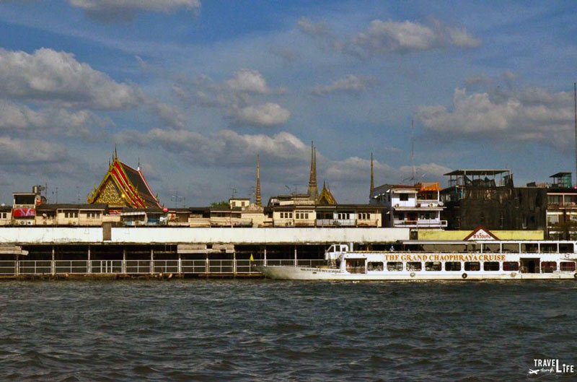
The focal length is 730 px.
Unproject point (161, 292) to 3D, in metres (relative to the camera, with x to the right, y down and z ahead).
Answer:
(-10.58, 8.44, 61.16)

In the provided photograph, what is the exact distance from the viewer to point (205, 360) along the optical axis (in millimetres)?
33250

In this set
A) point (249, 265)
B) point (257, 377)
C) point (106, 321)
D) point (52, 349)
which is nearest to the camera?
point (257, 377)

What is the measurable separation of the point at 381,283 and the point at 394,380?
4109cm

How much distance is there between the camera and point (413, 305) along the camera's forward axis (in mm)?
52375

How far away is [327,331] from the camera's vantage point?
4091 centimetres

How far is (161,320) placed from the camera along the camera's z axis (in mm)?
44500

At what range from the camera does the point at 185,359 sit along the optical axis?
33.3 metres

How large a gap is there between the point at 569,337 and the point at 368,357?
12.5m

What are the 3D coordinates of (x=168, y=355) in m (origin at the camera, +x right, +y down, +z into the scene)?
(-5.62, 7.69, 34.22)

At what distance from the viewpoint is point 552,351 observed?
117 feet

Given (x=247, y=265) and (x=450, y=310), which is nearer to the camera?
(x=450, y=310)

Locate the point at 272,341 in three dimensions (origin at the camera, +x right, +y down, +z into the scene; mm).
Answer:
(-842, 7822, 37969)

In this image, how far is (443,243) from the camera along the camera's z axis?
7712cm

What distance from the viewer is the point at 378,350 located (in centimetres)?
3588

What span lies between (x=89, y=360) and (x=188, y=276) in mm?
44205

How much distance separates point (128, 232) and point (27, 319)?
3366cm

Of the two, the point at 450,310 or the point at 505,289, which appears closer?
the point at 450,310

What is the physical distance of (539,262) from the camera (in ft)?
250

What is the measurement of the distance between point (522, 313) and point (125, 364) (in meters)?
28.1

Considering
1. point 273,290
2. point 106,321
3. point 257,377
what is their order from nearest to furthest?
point 257,377 → point 106,321 → point 273,290

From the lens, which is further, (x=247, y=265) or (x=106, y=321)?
(x=247, y=265)

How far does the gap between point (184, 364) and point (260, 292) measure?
28667mm
